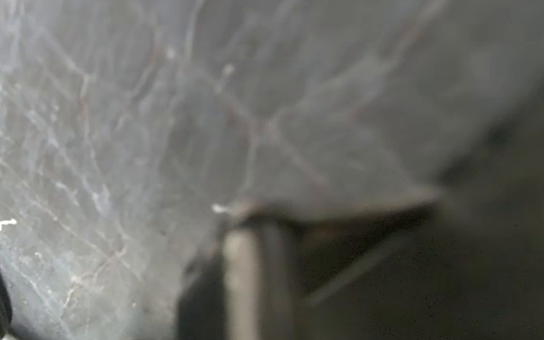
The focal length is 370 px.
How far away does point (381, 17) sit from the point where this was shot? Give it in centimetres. 5.0 cm
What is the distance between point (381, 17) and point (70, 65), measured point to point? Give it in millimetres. 45 mm
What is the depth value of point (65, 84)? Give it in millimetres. 59 mm
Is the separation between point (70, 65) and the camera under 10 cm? Yes
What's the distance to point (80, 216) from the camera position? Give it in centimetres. 7.4 cm
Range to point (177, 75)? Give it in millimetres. 54 mm
